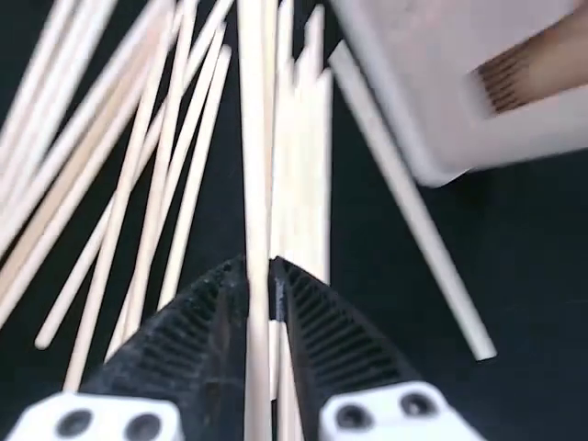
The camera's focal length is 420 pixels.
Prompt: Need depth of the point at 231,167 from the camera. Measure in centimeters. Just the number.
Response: 20.3

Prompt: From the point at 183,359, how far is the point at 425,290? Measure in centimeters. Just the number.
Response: 17.0

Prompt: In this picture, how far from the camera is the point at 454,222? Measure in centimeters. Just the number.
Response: 23.5

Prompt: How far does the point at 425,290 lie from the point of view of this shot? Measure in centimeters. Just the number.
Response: 22.9

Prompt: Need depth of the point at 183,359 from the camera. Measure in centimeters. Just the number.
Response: 9.0

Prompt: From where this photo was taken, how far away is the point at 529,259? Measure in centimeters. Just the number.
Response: 24.8

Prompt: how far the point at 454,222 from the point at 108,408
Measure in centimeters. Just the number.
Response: 20.6

